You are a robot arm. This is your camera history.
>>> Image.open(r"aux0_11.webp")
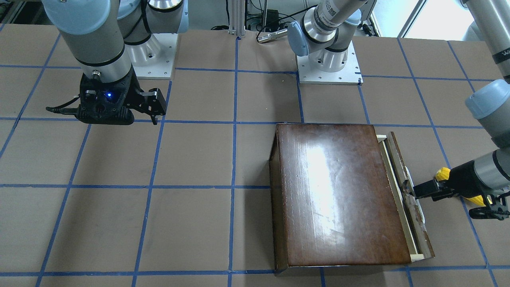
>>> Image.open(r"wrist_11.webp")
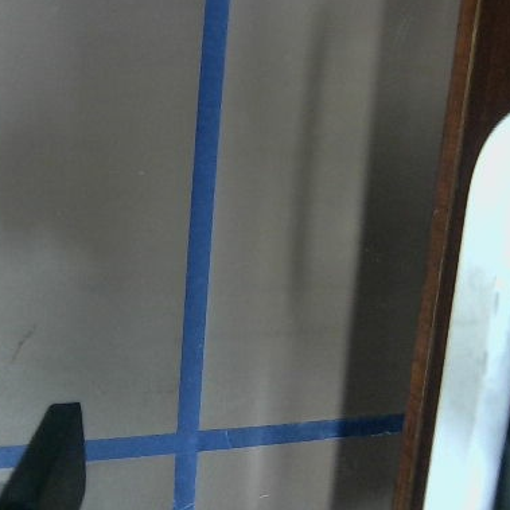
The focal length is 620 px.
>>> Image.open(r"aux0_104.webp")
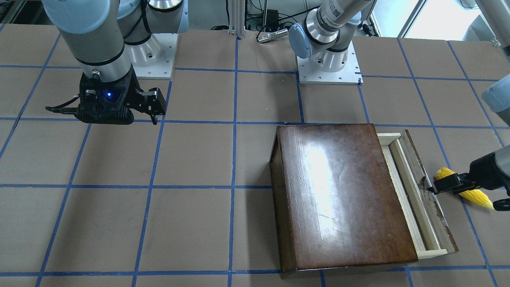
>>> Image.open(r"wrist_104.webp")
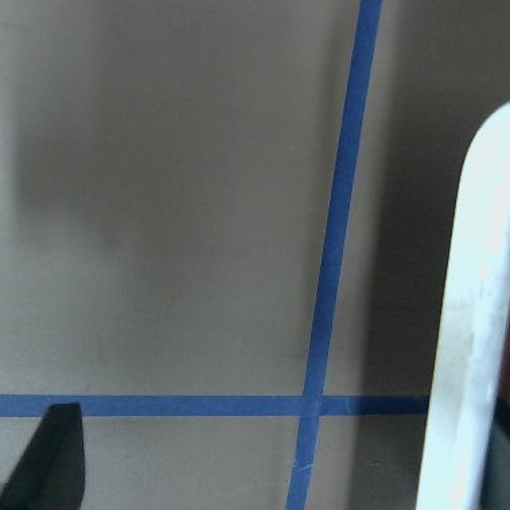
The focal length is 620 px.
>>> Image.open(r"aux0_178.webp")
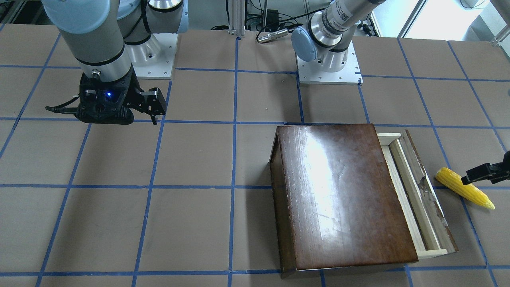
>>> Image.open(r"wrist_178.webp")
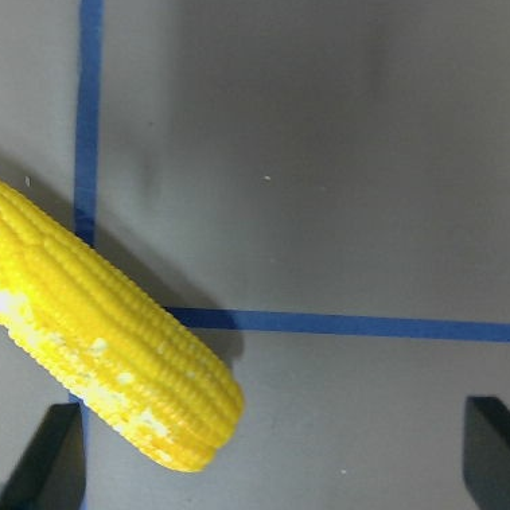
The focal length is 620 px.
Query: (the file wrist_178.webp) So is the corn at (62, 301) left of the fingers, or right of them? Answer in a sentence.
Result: To bring the tool in line with the corn at (62, 301), nudge it left.
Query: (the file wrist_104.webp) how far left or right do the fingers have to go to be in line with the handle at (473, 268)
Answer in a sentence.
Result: To be in line with the handle at (473, 268), the fingertips should slide 4.0 centimetres right.
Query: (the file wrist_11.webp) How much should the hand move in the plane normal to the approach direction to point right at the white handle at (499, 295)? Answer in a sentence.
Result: For the TCP to aim directly at the white handle at (499, 295), the required in-plane correction is 4.7 centimetres right and 3.8 centimetres up.
